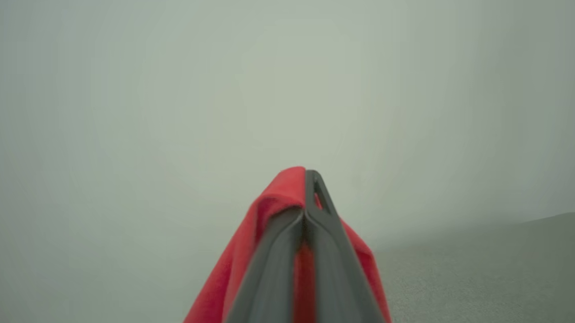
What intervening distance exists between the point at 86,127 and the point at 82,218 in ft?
0.528

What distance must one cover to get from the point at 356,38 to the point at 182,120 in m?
0.316

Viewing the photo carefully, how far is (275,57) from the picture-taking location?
0.404 metres

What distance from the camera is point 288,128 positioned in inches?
17.05

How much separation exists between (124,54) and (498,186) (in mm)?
781

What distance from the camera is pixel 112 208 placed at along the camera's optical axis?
43.7 cm

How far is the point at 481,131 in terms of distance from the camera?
0.476m

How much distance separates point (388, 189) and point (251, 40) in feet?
1.235

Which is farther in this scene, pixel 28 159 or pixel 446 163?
pixel 446 163

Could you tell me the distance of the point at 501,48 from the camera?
42.9cm

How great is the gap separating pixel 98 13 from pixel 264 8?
24.8 cm

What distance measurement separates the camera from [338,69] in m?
0.417

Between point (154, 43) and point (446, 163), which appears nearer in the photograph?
point (154, 43)

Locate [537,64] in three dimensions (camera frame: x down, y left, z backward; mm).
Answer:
(-185, -477, -441)

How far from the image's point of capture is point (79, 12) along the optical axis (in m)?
0.361

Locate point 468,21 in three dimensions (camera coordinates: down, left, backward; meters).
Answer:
(-0.245, -0.316, -0.413)

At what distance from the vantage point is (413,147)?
1.539ft

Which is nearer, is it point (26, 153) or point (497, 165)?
point (26, 153)

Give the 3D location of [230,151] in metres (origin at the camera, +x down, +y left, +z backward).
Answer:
(-0.018, 0.097, -0.432)

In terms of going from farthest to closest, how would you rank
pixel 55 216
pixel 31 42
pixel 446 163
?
pixel 446 163 > pixel 55 216 > pixel 31 42

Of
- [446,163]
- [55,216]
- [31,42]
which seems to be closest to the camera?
[31,42]

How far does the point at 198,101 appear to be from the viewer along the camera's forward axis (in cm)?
40.8

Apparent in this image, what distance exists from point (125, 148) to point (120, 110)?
0.061 meters
